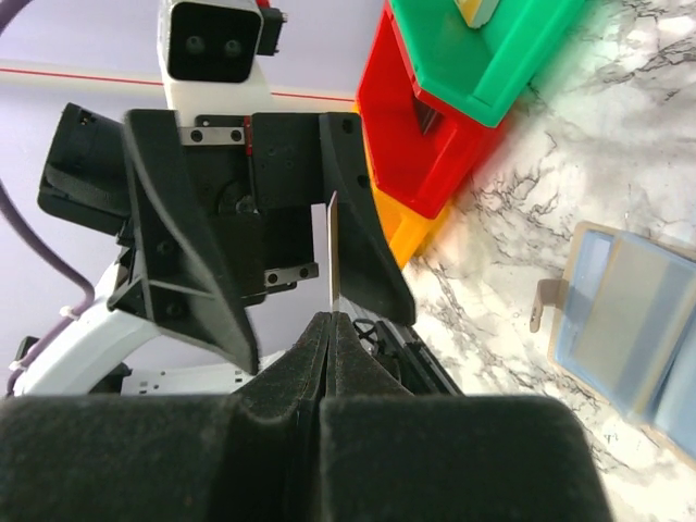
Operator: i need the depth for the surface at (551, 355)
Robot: About 31.1 centimetres from the camera.
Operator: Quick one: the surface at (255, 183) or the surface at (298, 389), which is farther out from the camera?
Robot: The surface at (255, 183).
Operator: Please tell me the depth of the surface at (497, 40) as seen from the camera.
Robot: Depth: 36.1 centimetres.
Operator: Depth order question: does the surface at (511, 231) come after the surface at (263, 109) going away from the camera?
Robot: yes
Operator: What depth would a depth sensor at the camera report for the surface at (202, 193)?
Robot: The surface at (202, 193) sits about 20.5 centimetres away.
